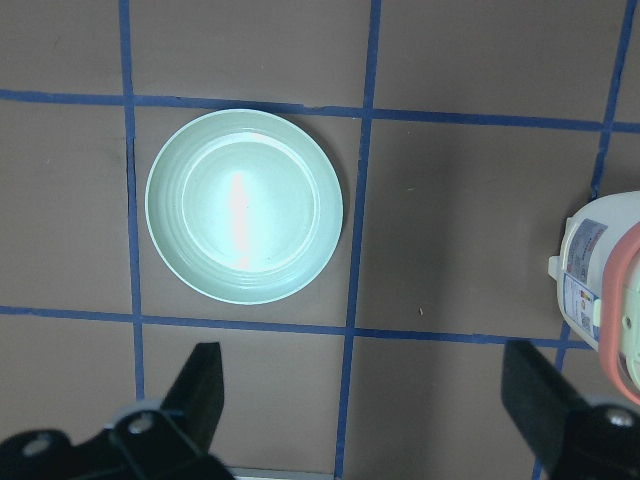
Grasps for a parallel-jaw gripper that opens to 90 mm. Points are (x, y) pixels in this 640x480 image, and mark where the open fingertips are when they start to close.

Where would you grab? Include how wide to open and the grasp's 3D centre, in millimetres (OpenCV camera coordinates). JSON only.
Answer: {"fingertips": [[187, 113], [211, 152]], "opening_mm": 45, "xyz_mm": [-128, -109, 473]}

